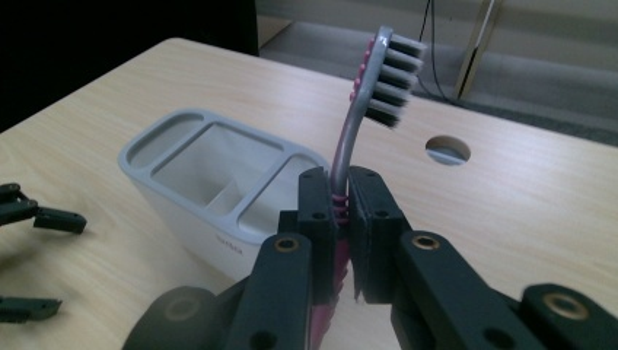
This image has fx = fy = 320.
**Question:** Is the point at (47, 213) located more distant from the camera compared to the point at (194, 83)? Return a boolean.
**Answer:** False

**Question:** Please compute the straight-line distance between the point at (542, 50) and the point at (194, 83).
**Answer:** ~137.5 centimeters

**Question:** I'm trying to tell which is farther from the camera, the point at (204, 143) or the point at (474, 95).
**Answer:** The point at (474, 95)

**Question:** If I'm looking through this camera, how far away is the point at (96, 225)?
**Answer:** ~32.6 centimeters

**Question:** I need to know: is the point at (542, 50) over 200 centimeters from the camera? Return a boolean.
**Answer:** False

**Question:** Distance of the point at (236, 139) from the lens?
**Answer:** ~25.4 centimeters

